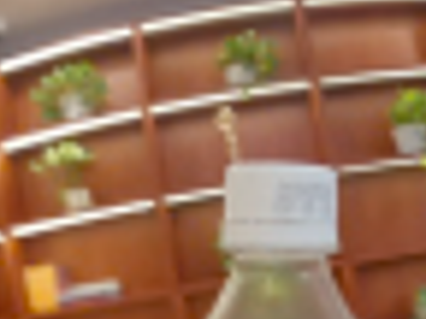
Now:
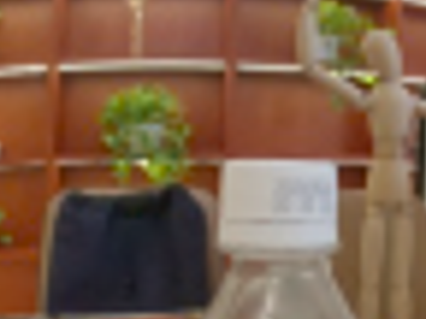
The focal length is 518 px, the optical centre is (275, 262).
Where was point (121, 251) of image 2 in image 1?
out of view
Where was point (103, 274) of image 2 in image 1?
out of view
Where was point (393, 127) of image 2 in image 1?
out of view
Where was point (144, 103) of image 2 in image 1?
hidden
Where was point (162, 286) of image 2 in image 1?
out of view
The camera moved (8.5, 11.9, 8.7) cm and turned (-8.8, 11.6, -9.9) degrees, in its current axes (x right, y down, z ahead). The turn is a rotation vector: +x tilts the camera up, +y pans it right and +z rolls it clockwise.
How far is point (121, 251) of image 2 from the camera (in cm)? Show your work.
In image 1: out of view, so can't triangulate
Depth ≈ 96.6 cm
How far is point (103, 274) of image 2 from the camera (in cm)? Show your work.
In image 1: out of view, so can't triangulate
Depth ≈ 95.8 cm
